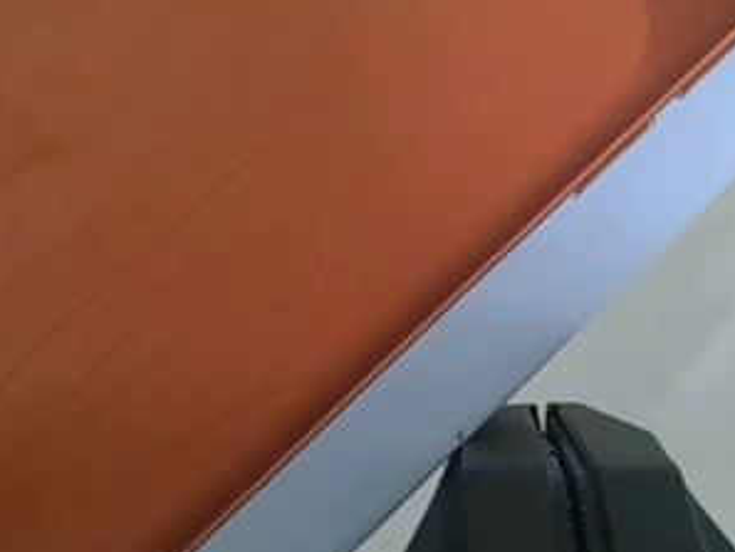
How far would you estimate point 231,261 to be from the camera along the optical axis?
9.3 centimetres

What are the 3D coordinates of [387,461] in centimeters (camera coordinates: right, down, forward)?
(0.2, 1.7, 8.9)

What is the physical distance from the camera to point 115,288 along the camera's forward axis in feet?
0.30

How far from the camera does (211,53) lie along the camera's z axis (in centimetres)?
9.7

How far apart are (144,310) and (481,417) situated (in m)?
0.03

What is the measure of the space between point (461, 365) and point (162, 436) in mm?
28

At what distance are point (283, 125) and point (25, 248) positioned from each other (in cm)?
2.6

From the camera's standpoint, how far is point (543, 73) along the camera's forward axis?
96 mm

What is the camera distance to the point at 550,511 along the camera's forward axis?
0.252ft

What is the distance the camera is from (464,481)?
8.2cm

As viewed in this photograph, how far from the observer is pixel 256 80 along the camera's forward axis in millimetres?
96

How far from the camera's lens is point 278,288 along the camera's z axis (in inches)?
3.65

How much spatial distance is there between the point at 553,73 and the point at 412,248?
0.074 feet

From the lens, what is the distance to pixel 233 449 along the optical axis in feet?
0.29

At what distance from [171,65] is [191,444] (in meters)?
0.04

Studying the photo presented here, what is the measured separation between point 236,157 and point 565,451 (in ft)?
0.14

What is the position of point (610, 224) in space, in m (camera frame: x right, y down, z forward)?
(0.023, -0.005, 0.092)

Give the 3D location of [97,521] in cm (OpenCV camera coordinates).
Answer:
(-2.4, 2.2, 8.9)
